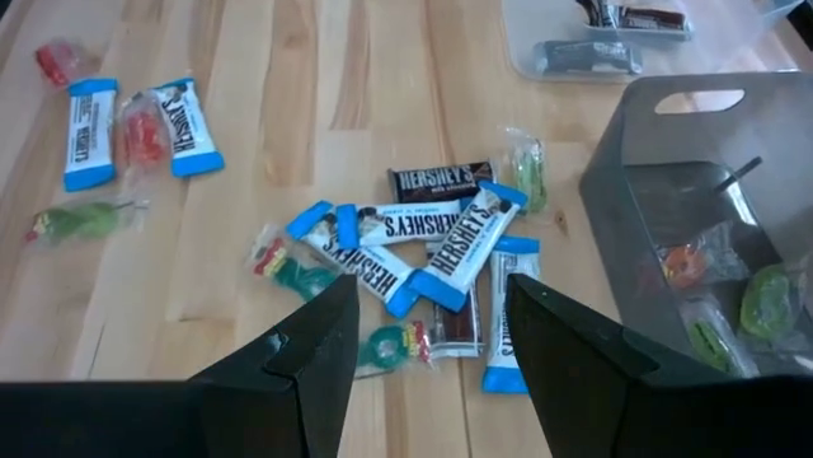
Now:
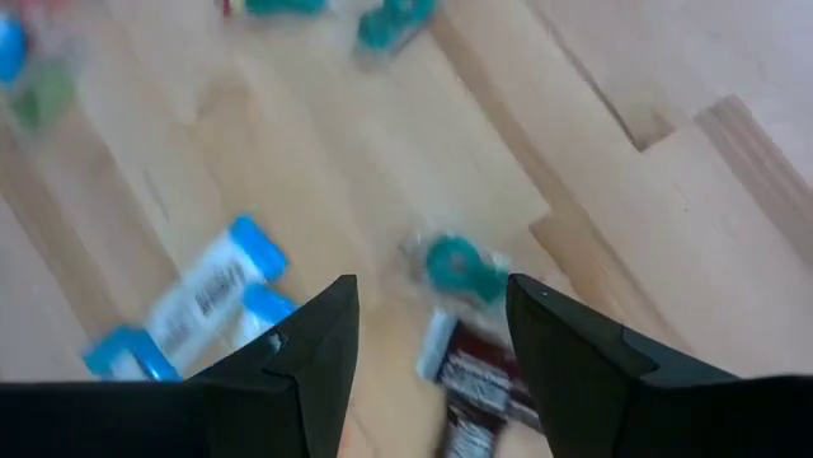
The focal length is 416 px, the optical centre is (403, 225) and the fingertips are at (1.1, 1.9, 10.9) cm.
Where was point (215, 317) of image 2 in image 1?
out of view
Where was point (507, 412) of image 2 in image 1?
out of view
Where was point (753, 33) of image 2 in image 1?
out of view
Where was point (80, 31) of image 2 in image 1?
[150, 206]
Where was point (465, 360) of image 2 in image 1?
out of view
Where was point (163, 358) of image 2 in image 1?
out of view
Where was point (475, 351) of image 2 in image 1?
out of view
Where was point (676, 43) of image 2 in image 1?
out of view
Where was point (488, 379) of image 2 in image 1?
out of view
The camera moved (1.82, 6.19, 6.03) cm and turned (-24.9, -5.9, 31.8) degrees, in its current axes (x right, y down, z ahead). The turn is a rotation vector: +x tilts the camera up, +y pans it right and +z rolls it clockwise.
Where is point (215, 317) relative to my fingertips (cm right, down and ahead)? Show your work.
Same point in image 1: out of view, so can't triangulate
Estimated depth: about 20.8 cm
Right of the camera = (x - centre x) * depth / focal length = (215 - 403) * 20.8 / 416 = -9.4 cm
Down from the camera = (y - centre y) * depth / focal length = (317 - 225) * 20.8 / 416 = 4.6 cm
Offset = (right, down, depth) - fingertips = (-9.4, 4.6, 20.8) - (1.1, 1.9, 10.9) = (-10.5, 2.7, 9.9) cm
If I closed now, would that point be between the fingertips? no
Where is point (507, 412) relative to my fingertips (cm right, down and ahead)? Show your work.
Same point in image 1: out of view, so can't triangulate
Estimated depth: about 17.9 cm
Right of the camera = (x - centre x) * depth / focal length = (507 - 403) * 17.9 / 416 = 4.5 cm
Down from the camera = (y - centre y) * depth / focal length = (412 - 225) * 17.9 / 416 = 8.0 cm
Offset = (right, down, depth) - fingertips = (4.5, 8.0, 17.9) - (1.1, 1.9, 10.9) = (3.4, 6.1, 7.0) cm
If I closed now, would that point be between the fingertips? no
